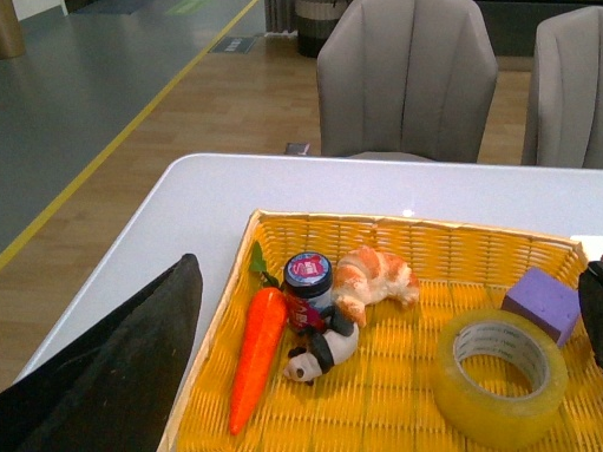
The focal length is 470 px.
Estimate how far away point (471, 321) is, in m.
0.437
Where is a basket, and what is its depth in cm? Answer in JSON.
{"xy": [373, 404], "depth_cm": 42.0}
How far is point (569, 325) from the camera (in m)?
0.428
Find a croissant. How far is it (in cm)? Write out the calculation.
Position in the image: (371, 275)
Opposite edges: (333, 299), (407, 266)
Span in pixels = sqrt((407 - 333)^2 + (299 - 266)^2) = 81 px
Physical span: about 8.9 cm
Depth = focal length * physical span / span in pixels = 470 * 8.9 / 81 = 51.6 cm
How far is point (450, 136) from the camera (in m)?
1.060
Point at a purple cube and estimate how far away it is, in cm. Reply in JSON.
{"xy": [541, 299], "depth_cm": 45.0}
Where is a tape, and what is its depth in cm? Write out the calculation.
Position in the image: (497, 421)
Opposite edges: (433, 365), (563, 391)
Span in pixels = sqrt((563 - 433)^2 + (391 - 365)^2) = 133 px
Physical span: about 10.5 cm
Depth = focal length * physical span / span in pixels = 470 * 10.5 / 133 = 37.1 cm
